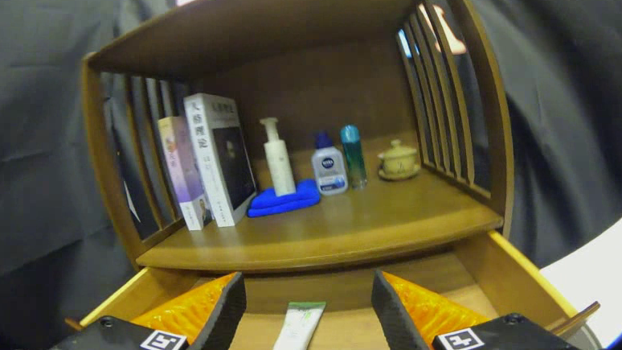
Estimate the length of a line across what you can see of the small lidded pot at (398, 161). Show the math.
Actual size ≈ 8.0 cm
Opposite edges: (378, 160), (418, 160)
Size in the image = 418 - 378 = 40 px
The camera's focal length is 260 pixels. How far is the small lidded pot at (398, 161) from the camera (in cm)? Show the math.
Depth = focal length · actual size / size in the image = 260 · 8.0 / 40 = 52.0 cm
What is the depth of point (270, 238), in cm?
36.1
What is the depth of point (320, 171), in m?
0.507
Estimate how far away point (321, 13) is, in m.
0.367
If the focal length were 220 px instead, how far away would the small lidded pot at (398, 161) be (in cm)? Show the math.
Depth = focal length · actual size / size in the image = 220 · 8.0 / 40 = 44.0 cm
